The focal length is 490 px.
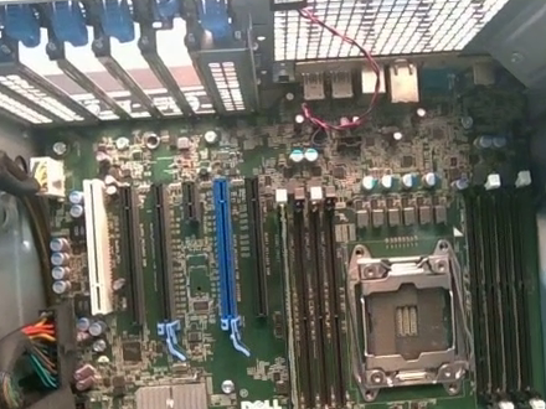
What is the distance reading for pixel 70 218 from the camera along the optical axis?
1.064 feet

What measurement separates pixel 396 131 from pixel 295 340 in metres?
0.15

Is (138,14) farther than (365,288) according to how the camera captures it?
No

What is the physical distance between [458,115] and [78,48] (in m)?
0.24

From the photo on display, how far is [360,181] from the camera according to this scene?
32.6 centimetres

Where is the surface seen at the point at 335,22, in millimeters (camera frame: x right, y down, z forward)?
(31, -88, 244)

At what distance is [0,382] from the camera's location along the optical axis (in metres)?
0.25

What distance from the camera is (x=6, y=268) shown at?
28.4 centimetres

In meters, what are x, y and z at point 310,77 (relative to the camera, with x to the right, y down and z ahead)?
(0.024, -0.080, 0.316)

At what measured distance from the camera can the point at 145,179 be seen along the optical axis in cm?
32.8

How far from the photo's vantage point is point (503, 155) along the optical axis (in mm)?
327

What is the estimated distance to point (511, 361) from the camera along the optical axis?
0.31m

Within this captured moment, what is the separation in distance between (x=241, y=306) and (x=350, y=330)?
0.07m

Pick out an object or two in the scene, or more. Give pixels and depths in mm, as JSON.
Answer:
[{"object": "CPU socket", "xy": [407, 322], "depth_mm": 315}]

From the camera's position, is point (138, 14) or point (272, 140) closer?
point (138, 14)

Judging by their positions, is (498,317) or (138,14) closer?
(138,14)

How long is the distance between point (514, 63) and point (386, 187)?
10.2 centimetres

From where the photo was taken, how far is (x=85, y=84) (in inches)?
10.27
